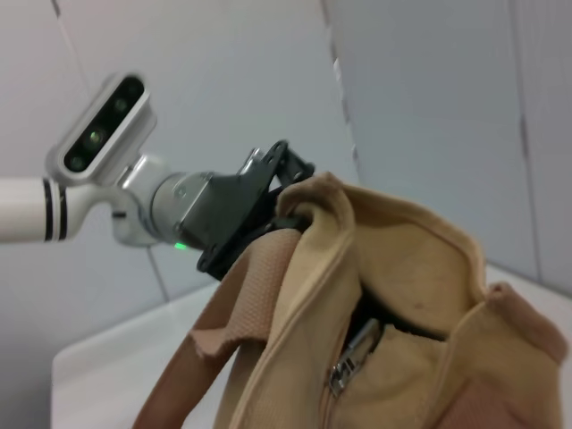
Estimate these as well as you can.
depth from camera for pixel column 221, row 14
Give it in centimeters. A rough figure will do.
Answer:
85 cm
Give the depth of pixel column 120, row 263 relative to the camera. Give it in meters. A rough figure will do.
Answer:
0.87 m
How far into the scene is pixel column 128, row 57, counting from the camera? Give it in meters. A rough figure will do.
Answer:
0.82 m
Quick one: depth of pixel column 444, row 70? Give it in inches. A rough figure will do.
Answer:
28 in
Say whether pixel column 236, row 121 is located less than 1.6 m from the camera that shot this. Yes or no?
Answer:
yes
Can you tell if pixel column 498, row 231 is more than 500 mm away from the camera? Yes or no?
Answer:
yes
